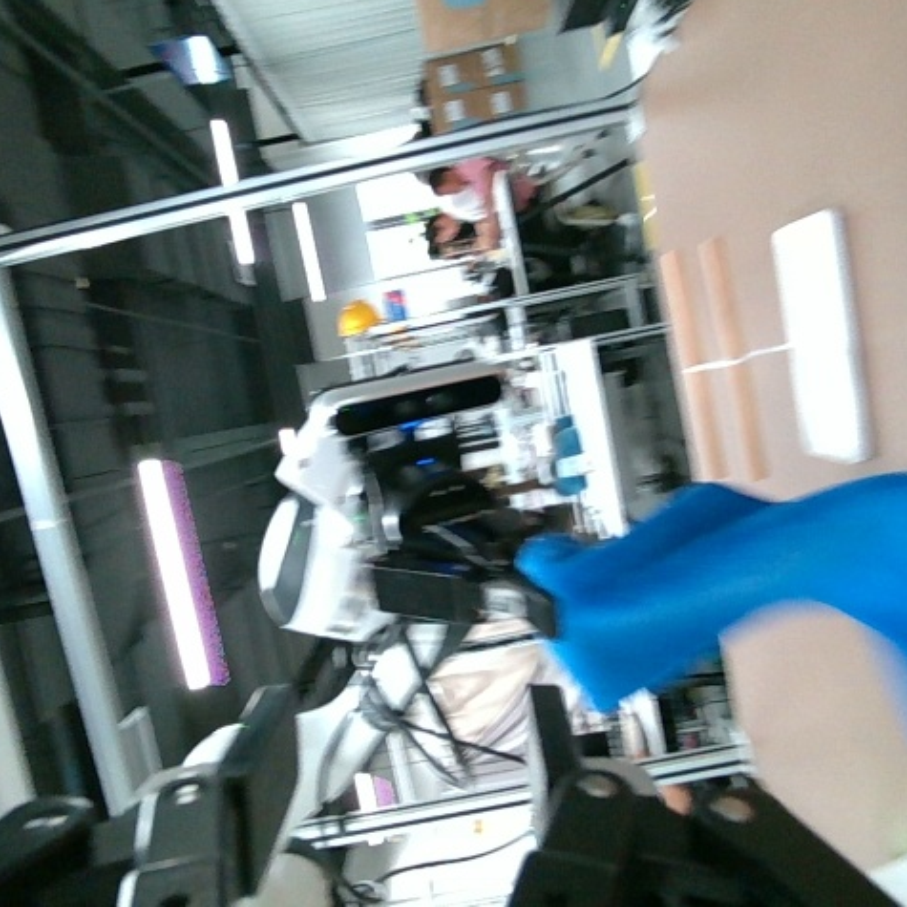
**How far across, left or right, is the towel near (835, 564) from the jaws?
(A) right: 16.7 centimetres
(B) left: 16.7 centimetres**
A

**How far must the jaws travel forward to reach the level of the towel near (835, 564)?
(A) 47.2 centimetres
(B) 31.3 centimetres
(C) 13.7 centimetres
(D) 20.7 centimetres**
C

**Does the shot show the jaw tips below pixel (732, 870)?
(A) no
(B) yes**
A

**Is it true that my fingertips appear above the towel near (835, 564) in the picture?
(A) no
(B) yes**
A

